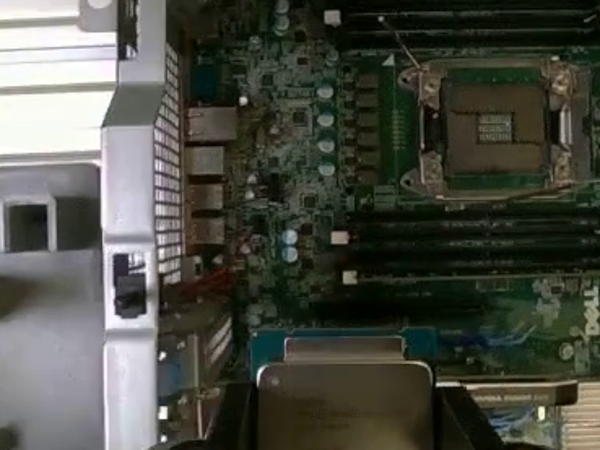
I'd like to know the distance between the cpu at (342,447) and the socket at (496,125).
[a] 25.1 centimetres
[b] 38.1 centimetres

a

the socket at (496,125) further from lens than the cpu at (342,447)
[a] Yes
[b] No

a

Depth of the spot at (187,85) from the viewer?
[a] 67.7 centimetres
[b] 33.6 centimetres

b

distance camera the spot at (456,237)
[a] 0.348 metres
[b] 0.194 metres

a

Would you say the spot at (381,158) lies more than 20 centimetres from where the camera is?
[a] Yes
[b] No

a

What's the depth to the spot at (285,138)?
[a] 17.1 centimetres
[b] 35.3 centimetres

b

